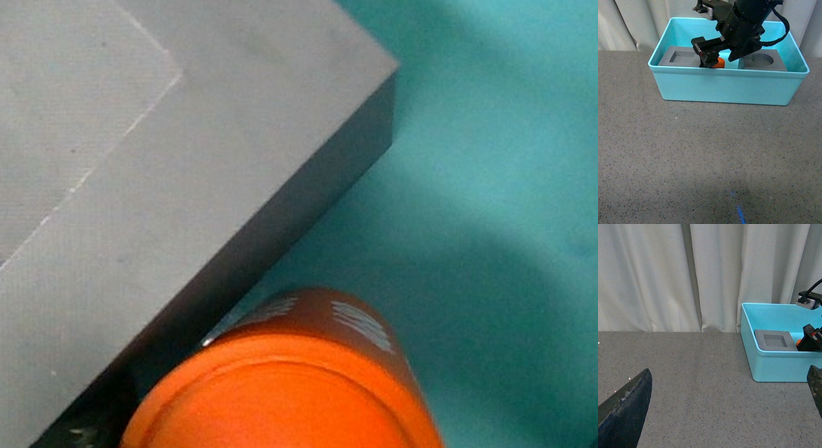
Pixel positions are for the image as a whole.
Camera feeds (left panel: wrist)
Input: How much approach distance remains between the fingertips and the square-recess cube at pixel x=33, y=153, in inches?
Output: 0.6
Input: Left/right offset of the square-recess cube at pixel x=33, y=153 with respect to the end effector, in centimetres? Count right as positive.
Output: -5.0
